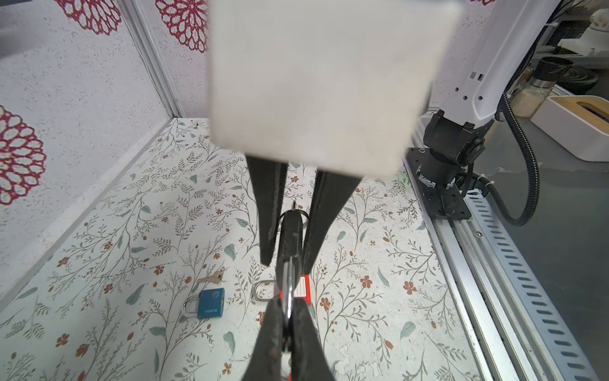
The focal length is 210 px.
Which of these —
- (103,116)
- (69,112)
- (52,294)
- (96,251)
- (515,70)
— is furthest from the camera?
(103,116)

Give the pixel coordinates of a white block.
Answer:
(323,82)

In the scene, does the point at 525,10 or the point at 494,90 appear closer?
the point at 525,10

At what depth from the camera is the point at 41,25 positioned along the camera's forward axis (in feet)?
1.375

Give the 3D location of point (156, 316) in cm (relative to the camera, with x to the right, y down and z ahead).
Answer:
(-19.6, 18.2, 32.5)

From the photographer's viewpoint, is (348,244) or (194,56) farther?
(194,56)

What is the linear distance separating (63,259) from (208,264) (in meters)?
0.284

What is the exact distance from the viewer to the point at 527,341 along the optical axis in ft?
0.898

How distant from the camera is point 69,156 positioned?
48.1 cm

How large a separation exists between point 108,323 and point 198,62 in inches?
26.08

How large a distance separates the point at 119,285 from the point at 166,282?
0.264 feet

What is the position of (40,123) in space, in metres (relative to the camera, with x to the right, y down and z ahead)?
(-0.493, -0.121, 0.426)

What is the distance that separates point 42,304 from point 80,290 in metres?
0.057

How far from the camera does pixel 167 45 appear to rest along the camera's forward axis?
65.1cm

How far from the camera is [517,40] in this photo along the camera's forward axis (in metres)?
0.264

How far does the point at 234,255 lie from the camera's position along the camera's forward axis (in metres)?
0.383

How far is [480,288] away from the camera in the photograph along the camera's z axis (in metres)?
0.324

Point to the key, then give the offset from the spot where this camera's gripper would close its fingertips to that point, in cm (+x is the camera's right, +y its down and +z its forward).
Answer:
(289,293), offset (0.2, -1.1, -0.7)

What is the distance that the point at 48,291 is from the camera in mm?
361
